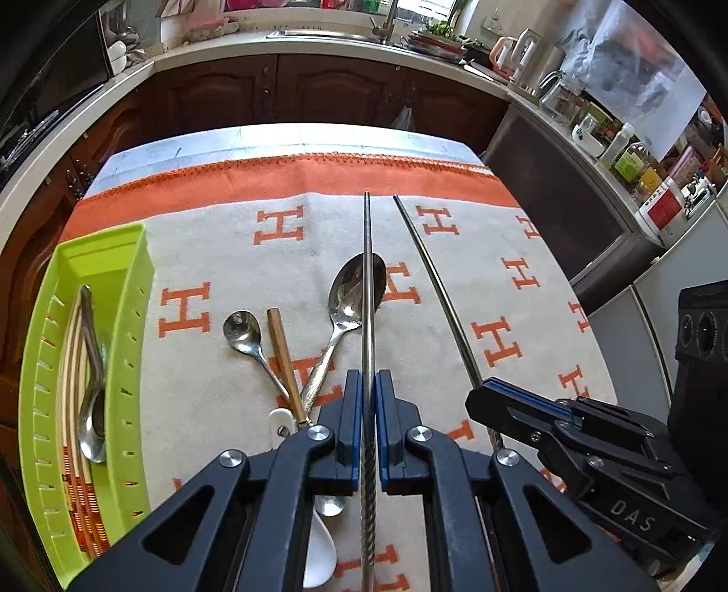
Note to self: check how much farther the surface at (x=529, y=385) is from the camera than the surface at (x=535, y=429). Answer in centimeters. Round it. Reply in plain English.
The surface at (x=529, y=385) is 13 centimetres farther back.
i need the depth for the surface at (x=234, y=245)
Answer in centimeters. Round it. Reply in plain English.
It's roughly 23 centimetres from the lens.
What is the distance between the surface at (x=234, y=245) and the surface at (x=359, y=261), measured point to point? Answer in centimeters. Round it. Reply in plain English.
roughly 11 centimetres
